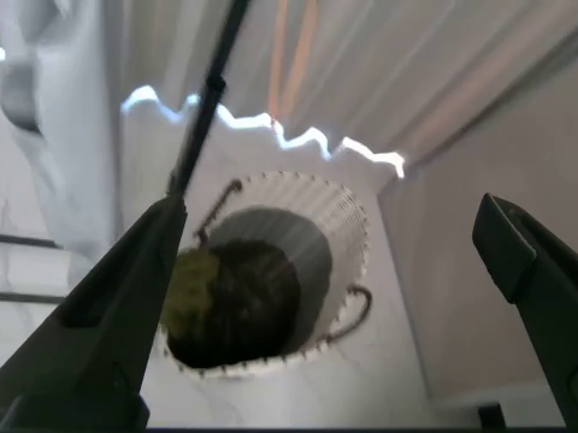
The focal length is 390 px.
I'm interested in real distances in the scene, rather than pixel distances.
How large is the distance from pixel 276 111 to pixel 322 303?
817 mm

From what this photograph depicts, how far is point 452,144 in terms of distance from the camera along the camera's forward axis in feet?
4.380

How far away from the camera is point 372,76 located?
1268 millimetres

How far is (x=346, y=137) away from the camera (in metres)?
1.530

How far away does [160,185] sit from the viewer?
1205 mm

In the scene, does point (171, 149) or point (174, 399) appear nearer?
point (174, 399)

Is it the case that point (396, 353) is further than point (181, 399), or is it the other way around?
point (396, 353)

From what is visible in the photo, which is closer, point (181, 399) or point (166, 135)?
point (181, 399)

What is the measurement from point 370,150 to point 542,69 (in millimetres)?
667

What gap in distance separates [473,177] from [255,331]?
0.833 metres

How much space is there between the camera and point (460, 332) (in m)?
1.185

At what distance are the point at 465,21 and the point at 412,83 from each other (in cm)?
24.9

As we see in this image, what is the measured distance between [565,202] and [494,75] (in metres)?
0.553

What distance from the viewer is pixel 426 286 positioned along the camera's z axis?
132.3 centimetres

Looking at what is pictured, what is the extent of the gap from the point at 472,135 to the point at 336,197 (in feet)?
2.166

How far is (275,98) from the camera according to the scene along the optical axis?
4.534ft

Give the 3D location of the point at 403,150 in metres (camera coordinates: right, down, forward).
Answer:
(0.493, -0.282, 1.659)

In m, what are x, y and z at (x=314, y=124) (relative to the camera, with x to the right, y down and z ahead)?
(0.098, -0.348, 1.471)

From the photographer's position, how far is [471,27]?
1.138 metres

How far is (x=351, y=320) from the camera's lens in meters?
0.713

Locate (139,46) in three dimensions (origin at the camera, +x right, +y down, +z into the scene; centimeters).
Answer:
(-43.2, -49.3, 113.5)
